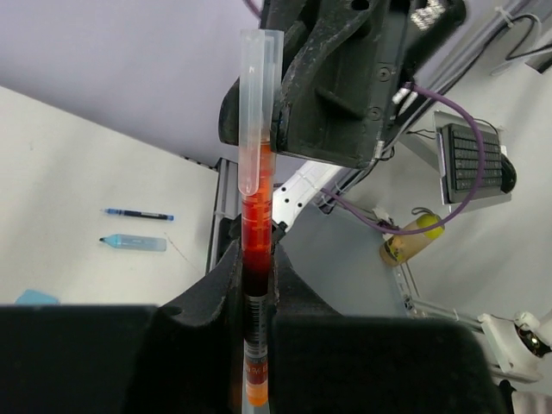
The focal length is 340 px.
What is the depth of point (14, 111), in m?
0.592
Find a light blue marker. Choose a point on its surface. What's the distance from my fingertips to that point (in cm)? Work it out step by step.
Where the fingertips would meet: pixel (261, 249), depth ≈ 14.9 cm
Light blue marker: pixel (116, 241), depth ≈ 52.9 cm
Forward = object depth - fingertip depth = 52.9 - 14.9 = 38.0 cm
Right of the fingertips ≈ -24.4 cm
Down from the fingertips ≈ 3.2 cm
Total distance = sqrt(forward^2 + right^2 + down^2) = sqrt(38.0^2 + (-24.4)^2 + 3.2^2) = 45.3 cm
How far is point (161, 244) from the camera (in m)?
0.575
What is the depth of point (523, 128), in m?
0.870
